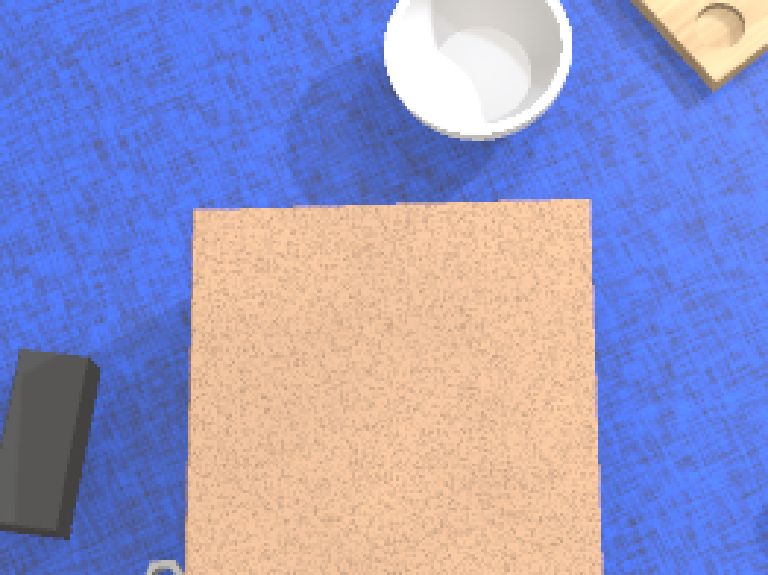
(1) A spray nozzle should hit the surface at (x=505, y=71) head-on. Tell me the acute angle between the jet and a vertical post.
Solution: 0 degrees
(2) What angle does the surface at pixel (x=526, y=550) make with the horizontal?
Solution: 0 degrees
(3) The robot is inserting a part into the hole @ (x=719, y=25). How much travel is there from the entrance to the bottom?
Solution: 0.5 cm
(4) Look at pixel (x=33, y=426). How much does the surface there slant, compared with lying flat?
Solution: 0 degrees
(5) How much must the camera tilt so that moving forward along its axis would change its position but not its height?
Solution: 73 degrees
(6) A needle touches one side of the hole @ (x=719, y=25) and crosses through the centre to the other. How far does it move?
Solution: 2.2 cm
